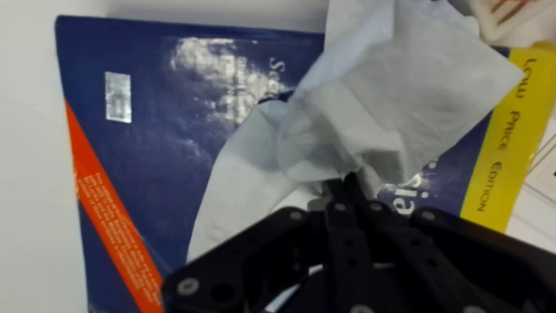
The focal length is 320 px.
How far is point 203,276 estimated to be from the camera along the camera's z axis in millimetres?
89

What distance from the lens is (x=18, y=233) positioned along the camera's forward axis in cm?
26.2

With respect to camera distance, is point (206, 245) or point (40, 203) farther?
point (40, 203)

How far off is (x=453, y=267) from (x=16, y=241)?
32.2 centimetres

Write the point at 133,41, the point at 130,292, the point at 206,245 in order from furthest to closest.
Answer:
the point at 130,292 → the point at 206,245 → the point at 133,41

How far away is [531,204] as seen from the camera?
0.21 metres

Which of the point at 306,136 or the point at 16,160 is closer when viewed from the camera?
the point at 306,136

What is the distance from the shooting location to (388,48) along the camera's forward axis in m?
0.13

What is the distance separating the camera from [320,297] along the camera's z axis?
84mm

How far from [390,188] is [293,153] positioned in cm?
6.6

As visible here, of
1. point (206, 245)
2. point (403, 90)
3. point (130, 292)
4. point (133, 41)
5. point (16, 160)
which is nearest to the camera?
point (403, 90)

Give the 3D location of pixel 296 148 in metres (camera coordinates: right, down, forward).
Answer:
(0.007, -0.004, 0.147)

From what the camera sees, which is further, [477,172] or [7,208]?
[7,208]

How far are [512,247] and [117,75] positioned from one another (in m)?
0.19

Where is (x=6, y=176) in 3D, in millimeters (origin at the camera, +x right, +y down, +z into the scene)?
(-209, 15, 244)

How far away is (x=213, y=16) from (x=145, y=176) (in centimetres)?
10.4

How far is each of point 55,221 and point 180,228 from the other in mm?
136

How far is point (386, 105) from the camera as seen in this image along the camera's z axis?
13.6 centimetres

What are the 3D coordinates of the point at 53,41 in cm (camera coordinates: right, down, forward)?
(-14.7, -7.4, 20.6)

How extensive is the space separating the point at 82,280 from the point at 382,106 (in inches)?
11.06

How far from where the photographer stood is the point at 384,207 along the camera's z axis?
12.7 cm

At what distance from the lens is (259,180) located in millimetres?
170

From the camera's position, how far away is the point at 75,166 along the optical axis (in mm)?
185
